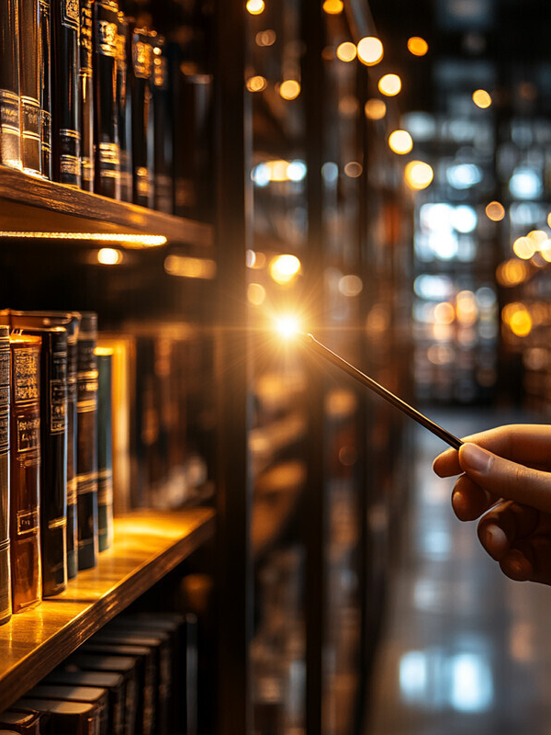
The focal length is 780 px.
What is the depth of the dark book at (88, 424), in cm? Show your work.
Edges: (87, 312), (87, 569)
Real size ≈ 32.8 cm
Apparent size = 569 − 312 = 257 px
Depth = focal length × real size ÷ apparent size = 780 × 32.8 ÷ 257 = 99.5 cm
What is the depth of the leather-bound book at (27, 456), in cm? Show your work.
Edges: (25, 335), (27, 608)
Real size ≈ 29.8 cm
Apparent size = √((27 − 25)² + (608 − 335)²) = 273 px
Depth = focal length × real size ÷ apparent size = 780 × 29.8 ÷ 273 = 85.1 cm
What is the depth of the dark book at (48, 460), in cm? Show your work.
Edges: (39, 328), (65, 590)
Real size ≈ 30.5 cm
Apparent size = √((65 − 39)² + (590 − 328)²) = 263 px
Depth = focal length × real size ÷ apparent size = 780 × 30.5 ÷ 263 = 90.5 cm
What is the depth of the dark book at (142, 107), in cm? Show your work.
Edges: (143, 28), (142, 206)
Real size ≈ 24.8 cm
Apparent size = √((143 − 142)² + (206 − 28)²) = 178 px
Depth = focal length × real size ÷ apparent size = 780 × 24.8 ÷ 178 = 108.7 cm
